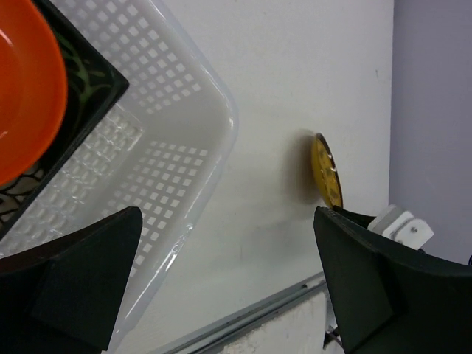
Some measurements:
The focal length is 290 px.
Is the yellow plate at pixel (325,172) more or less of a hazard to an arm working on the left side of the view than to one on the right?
less

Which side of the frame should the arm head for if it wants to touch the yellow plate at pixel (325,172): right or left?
right

